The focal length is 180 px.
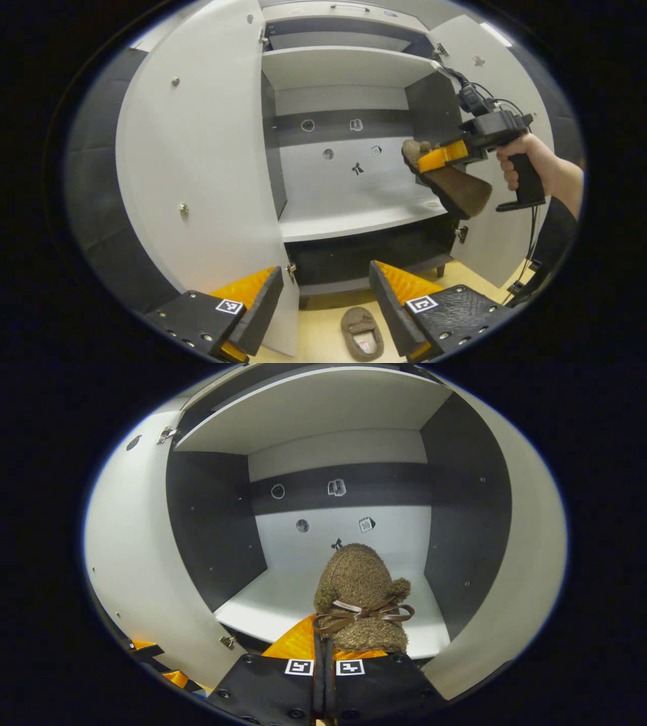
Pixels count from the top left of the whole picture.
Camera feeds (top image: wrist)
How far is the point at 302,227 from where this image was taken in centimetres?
35.2

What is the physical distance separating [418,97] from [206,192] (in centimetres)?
69.6

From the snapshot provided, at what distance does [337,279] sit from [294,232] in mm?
214

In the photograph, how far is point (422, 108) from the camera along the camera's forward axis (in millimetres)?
499

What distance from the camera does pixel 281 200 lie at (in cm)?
48.2

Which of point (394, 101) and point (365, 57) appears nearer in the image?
point (365, 57)

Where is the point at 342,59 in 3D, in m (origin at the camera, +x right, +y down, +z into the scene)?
(0.055, -0.381, 0.360)

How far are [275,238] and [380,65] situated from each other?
583 millimetres

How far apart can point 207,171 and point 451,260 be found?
23.13 inches

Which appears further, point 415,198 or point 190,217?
point 415,198

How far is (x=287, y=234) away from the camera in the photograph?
1.069 feet

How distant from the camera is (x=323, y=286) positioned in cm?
37.4

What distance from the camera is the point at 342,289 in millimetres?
355

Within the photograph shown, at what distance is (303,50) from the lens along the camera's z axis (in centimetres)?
30.8

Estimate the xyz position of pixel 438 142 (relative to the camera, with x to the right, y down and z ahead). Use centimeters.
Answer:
(37.0, -14.4, 46.0)

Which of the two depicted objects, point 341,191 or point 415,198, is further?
point 341,191

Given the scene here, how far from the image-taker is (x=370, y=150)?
57.5 centimetres
